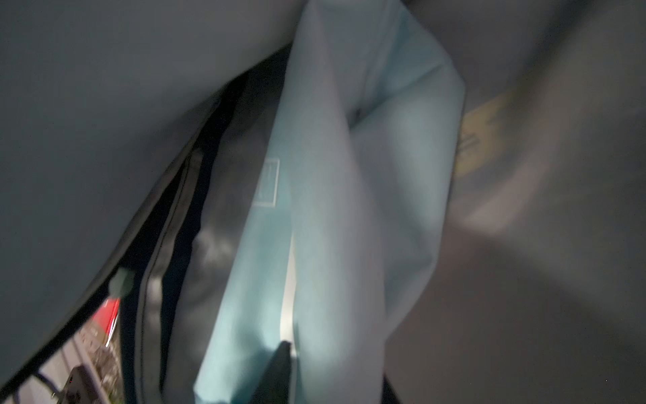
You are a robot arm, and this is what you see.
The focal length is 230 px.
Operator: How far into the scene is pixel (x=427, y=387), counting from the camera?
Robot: 6.3 centimetres
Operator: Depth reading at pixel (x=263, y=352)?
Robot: 8.3 centimetres
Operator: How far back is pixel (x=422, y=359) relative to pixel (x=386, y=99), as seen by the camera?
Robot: 2.7 centimetres
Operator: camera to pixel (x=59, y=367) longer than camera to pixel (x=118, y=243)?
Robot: yes
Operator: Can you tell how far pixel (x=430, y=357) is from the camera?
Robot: 13.3 centimetres
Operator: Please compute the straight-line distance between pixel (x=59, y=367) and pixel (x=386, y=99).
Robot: 60.7 centimetres
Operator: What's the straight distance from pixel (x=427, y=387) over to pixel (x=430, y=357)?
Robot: 8.7 centimetres
